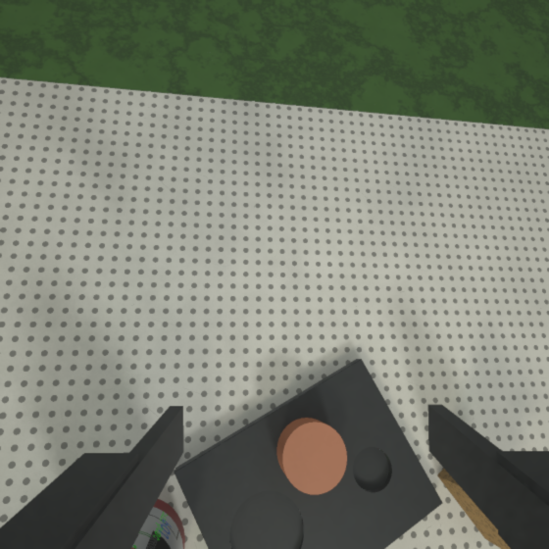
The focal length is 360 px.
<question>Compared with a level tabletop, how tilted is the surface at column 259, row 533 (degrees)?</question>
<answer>0</answer>
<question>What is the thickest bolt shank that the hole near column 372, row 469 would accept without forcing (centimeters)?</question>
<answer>3</answer>
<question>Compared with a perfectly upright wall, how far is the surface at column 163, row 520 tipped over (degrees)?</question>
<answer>0</answer>
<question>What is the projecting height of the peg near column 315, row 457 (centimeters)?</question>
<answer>2</answer>
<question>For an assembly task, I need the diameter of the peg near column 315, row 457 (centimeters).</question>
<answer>4</answer>
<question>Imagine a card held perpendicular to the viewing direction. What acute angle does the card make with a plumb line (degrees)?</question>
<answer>73</answer>
